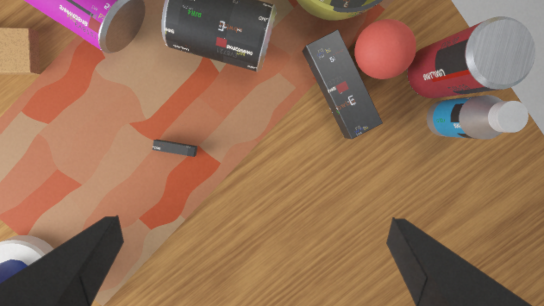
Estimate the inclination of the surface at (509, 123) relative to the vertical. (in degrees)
90 deg
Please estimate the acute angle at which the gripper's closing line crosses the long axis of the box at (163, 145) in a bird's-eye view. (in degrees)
9 deg
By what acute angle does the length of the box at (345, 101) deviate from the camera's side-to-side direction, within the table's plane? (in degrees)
63 deg
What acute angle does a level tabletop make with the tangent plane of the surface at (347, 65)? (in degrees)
0 deg
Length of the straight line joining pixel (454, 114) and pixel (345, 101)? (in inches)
5 inches
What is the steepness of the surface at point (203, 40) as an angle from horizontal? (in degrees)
42 deg
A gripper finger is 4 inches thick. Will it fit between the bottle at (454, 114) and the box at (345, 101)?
no
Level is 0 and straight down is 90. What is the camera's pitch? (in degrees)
84 deg
